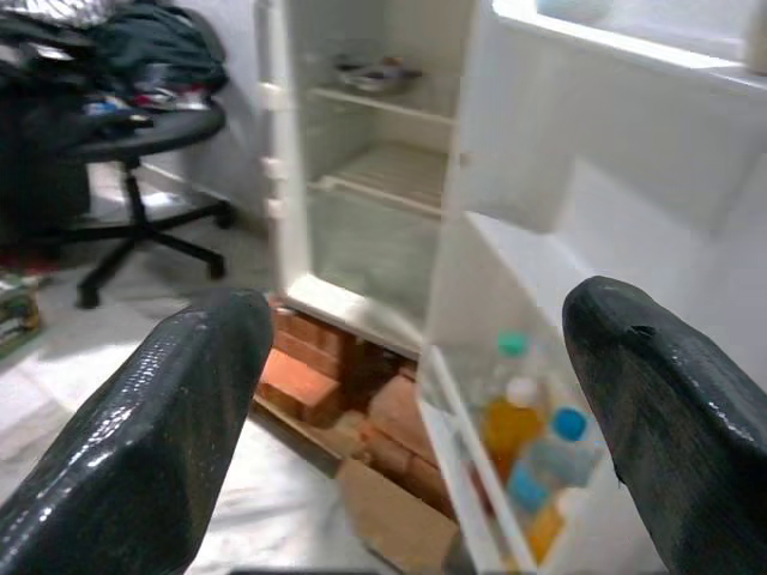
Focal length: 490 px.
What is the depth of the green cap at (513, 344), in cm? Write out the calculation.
True size ≈ 3.5 cm
Opposite edges: (497, 344), (527, 344)
Size in pixels = 527 - 497 = 30 px
Depth = focal length * true size / size in pixels = 490 * 3.5 / 30 = 57.2 cm
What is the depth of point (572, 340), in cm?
9.5
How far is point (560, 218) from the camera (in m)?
0.489
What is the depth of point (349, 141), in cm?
95.8
